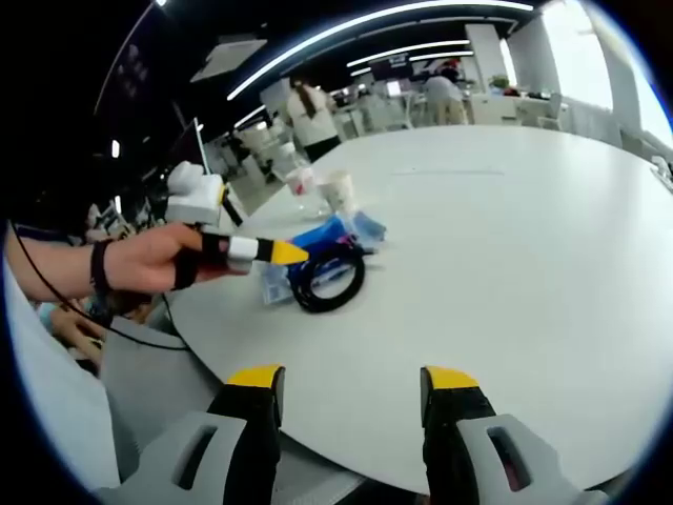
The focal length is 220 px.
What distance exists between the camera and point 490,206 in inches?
12.45

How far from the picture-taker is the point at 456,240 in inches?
11.46

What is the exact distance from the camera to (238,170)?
13.010 feet

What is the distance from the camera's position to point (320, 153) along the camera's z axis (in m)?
2.054

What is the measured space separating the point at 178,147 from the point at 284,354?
0.773 metres

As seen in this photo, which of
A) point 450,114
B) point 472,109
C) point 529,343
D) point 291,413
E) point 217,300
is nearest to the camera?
point 529,343

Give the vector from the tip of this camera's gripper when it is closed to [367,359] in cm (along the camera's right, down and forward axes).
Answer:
(1.0, 4.4, 8.5)

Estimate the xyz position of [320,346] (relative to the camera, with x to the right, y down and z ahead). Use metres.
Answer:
(-0.030, 0.098, 0.243)

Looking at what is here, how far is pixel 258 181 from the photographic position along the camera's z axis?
386.4 centimetres

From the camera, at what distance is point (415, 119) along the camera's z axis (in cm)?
236.4

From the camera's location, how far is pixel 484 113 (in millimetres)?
2002

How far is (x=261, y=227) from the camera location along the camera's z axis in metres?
0.572

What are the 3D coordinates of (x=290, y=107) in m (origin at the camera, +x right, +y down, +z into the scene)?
(-0.521, -1.440, 1.666)

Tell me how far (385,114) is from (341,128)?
2.568 ft

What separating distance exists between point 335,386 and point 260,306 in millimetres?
191

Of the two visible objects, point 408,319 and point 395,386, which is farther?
point 408,319

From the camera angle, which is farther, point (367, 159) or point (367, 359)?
point (367, 159)

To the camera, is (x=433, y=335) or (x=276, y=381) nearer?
(x=276, y=381)

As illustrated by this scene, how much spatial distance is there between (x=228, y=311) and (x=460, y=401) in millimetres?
383

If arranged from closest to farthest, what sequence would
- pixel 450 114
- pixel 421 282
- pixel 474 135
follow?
pixel 421 282 < pixel 474 135 < pixel 450 114

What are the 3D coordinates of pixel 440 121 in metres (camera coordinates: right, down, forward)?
(1.014, -1.526, 1.908)

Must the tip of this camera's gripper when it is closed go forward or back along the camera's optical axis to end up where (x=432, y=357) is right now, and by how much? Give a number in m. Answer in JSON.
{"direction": "forward", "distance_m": 0.062}

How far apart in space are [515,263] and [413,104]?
3061mm

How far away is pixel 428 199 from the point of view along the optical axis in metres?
0.393

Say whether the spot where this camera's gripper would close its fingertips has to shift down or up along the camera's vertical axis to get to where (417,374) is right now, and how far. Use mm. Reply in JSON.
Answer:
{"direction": "down", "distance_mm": 49}

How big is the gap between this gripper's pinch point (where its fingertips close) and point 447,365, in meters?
0.105

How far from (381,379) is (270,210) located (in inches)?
23.30
